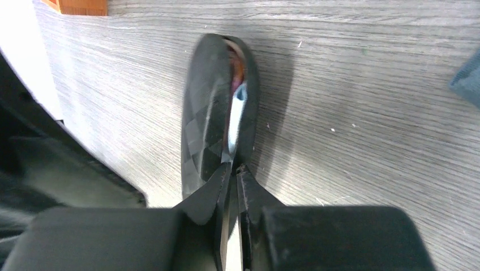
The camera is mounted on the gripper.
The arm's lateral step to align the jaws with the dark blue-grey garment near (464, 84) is 3 in to the right.
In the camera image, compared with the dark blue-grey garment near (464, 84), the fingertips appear lower.
